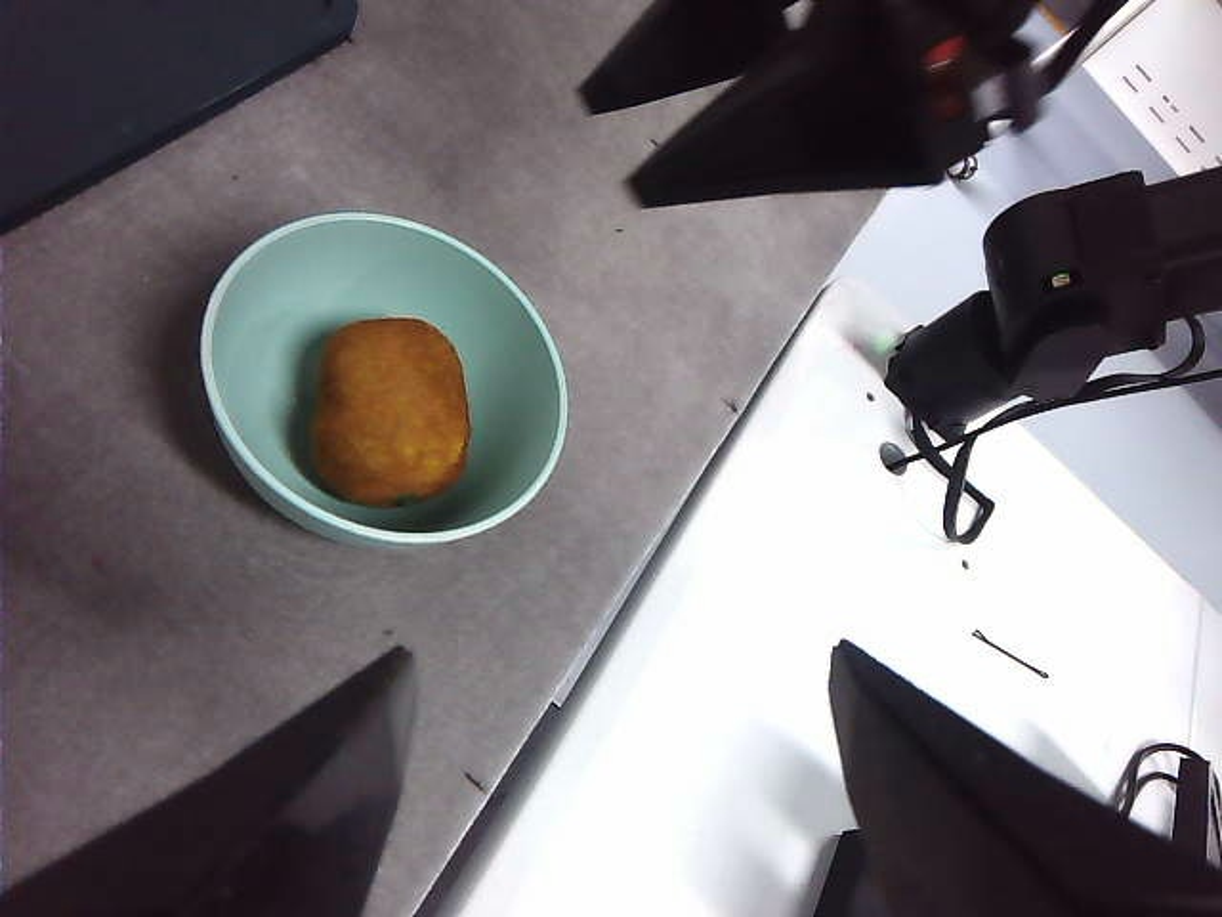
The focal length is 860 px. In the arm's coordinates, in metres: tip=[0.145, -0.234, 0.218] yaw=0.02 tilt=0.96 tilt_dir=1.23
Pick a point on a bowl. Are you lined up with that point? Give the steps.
Bowl: pixel (503, 346)
Where the gripper would land if lowered vertically: (351, 829)
Offset right in the picture: about 0.021 m
Offset up in the picture: about 0.165 m
Picture right, in the arm's axes = (cos(yaw), sin(yaw)) = (cos(0.02), sin(0.02)) = (1.000, 0.020)
Picture up, in the arm's axes = (-sin(yaw), cos(yaw)) = (-0.020, 1.000)
Move = offset right * picture right + offset up * picture up = 0.021 * (1.000, 0.020) + 0.165 * (-0.020, 1.000) = (0.018, 0.165) m
New position = tip + move = (0.145, -0.234) + (0.018, 0.165) = (0.163, -0.069) m
Length of the move = sqrt(0.018^2 + 0.165^2) = 0.166 m
Lined up (within 0.02 m)? 0.166 >= 0.02, so no
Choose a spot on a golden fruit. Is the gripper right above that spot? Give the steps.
Golden fruit: pixel (390, 409)
Where the gripper would land if lowered vertically: (351, 829)
Offset right in the picture: about -0.017 m (measured in the arm's xy plane; from this camera angle, the point appears right of the landing spot)
Offset up in the picture: about 0.123 m
Picture right, in the arm's axes = (cos(yaw), sin(yaw)) = (cos(0.02), sin(0.02)) = (1.000, 0.020)
Picture up, in the arm's axes = (-sin(yaw), cos(yaw)) = (-0.020, 1.000)
Move = offset right * picture right + offset up * picture up = -0.017 * (1.000, 0.020) + 0.123 * (-0.020, 1.000) = (-0.019, 0.123) m
New position = tip + move = (0.145, -0.234) + (-0.019, 0.123) = (0.126, -0.111) m
Length of the move = sqrt((-0.019)^2 + 0.123^2) = 0.124 m
Lined up (within 0.02 m)? 0.124 >= 0.02, so no
